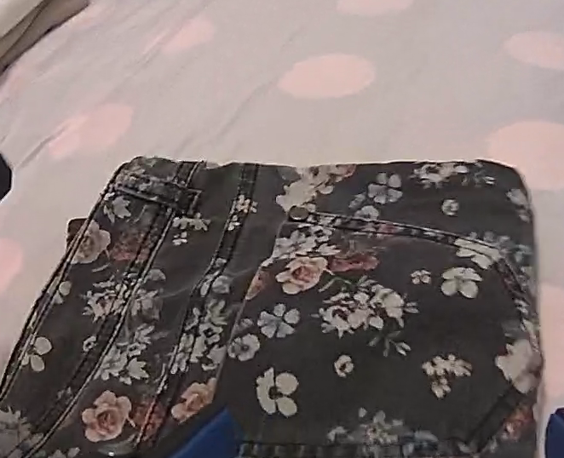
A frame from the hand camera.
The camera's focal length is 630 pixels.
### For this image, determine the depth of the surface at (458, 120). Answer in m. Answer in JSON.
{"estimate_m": 0.405}

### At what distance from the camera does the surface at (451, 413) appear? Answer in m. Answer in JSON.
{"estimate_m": 0.213}

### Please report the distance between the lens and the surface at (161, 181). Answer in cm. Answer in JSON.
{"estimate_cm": 33.0}

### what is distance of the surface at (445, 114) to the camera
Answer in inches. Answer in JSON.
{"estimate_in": 16.2}

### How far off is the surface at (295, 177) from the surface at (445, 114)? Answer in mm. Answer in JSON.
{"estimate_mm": 141}

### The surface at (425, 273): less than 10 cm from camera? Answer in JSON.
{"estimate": false}

